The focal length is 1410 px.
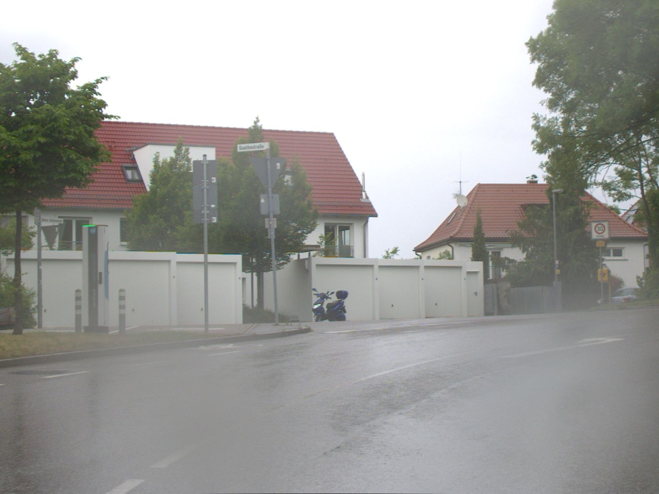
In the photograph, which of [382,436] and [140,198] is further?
[140,198]

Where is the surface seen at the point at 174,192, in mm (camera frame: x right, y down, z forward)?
(-6663, -2341, 60535)

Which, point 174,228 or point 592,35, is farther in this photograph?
point 174,228

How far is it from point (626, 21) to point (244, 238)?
16.3 m

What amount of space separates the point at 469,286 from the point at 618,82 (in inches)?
562

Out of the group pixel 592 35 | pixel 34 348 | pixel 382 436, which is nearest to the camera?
pixel 382 436

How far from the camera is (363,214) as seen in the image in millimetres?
71357

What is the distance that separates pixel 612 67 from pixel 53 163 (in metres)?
27.1

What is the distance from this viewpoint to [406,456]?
9926mm

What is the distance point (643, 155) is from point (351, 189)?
23.1 metres

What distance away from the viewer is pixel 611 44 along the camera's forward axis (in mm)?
45767

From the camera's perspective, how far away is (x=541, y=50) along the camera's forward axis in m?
47.7

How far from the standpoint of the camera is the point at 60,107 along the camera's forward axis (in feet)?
69.6

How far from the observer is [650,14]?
4119cm

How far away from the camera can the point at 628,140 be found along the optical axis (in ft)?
159

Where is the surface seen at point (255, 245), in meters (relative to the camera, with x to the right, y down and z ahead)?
(-2.72, -0.06, 52.00)

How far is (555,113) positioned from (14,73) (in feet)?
88.2

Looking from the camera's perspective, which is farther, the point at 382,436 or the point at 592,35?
the point at 592,35

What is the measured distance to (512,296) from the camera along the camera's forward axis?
244ft

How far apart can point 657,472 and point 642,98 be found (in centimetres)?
3463

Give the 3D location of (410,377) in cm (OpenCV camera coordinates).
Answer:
(89, 144, 1567)

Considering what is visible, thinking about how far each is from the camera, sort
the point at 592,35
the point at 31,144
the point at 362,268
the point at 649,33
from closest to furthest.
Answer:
the point at 31,144 < the point at 649,33 < the point at 592,35 < the point at 362,268

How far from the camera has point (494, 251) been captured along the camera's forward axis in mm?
75295
